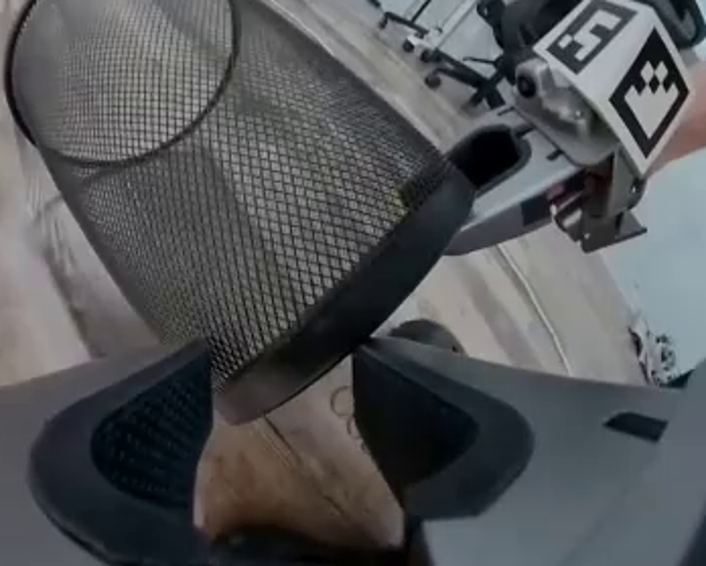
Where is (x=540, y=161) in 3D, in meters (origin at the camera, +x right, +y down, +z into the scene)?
(0.109, -0.062, 0.157)

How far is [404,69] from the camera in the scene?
101.0 cm

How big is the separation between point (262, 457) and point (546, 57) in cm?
37.8

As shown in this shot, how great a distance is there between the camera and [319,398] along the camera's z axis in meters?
0.33

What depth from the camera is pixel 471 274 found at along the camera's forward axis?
61.4cm

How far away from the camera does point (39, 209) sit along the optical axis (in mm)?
191

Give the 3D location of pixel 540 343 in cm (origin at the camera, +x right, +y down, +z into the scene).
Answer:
(42.4, 15.3, 69.2)

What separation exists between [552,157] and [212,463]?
330 millimetres

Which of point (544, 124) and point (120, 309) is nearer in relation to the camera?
point (544, 124)

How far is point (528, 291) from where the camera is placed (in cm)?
75.2

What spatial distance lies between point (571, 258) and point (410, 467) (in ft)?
4.29

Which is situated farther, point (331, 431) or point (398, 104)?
point (398, 104)

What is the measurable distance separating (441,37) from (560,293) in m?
1.28

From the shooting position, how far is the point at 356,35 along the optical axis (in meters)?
0.90

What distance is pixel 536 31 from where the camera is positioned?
77.6 centimetres

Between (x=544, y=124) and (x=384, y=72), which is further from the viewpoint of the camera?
(x=384, y=72)

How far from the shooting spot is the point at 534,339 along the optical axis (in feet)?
2.23
